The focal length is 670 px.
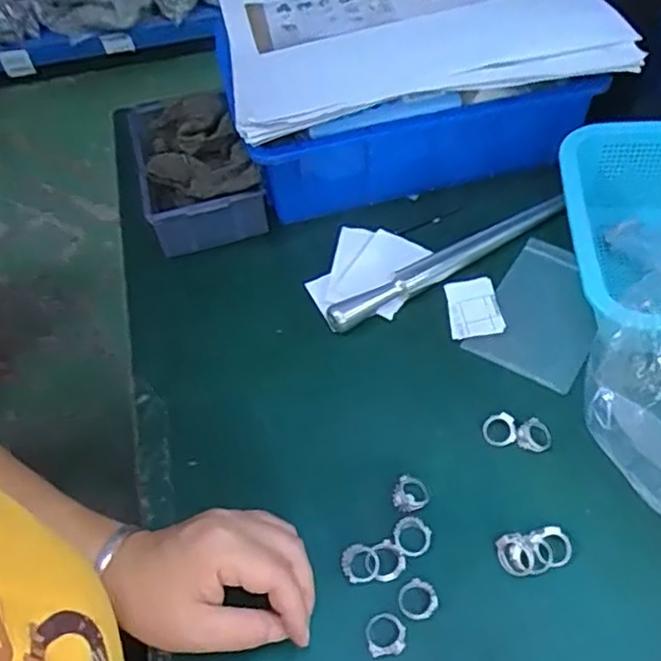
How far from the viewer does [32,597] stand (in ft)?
0.860

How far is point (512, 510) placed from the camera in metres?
0.416

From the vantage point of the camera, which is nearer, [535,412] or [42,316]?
[535,412]

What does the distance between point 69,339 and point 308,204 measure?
1177 millimetres

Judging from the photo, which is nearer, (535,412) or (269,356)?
(535,412)

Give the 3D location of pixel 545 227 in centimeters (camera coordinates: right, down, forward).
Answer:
(17.6, -8.5, 54.9)

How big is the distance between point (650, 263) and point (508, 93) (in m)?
0.169

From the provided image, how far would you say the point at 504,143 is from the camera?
55.6 centimetres

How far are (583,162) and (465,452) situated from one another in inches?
9.44

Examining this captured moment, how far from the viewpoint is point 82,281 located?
5.548 ft

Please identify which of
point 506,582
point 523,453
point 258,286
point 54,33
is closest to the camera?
point 506,582

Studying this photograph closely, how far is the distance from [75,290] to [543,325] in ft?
4.706

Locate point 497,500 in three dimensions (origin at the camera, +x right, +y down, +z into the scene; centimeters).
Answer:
(10.5, 10.7, 42.1)

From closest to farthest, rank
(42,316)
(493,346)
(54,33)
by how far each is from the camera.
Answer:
1. (493,346)
2. (42,316)
3. (54,33)

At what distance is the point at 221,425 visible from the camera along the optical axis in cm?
47.1

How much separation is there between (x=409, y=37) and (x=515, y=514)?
41.8 centimetres

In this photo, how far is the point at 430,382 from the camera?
47.8cm

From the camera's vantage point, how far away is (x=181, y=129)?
0.586 metres

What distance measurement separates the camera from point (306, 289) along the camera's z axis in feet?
1.736

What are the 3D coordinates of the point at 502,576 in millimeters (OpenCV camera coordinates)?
(101, 145, 395)

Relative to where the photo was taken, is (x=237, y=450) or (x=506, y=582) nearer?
(x=506, y=582)

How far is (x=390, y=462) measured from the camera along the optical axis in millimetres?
441

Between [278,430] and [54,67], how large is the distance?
2.487 metres
